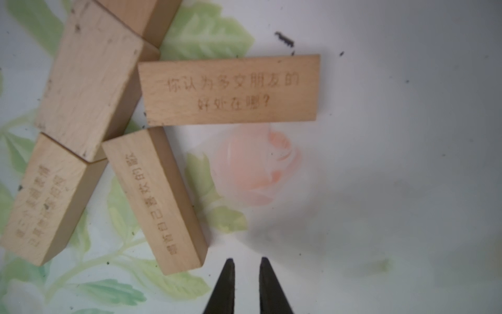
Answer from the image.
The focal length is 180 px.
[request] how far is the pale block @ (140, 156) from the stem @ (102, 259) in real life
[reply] ~0.090 m.
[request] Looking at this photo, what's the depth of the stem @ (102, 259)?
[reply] ~0.124 m.
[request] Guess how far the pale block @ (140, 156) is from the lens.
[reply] ~0.088 m.
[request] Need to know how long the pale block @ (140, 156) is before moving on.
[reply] ~0.077 m.
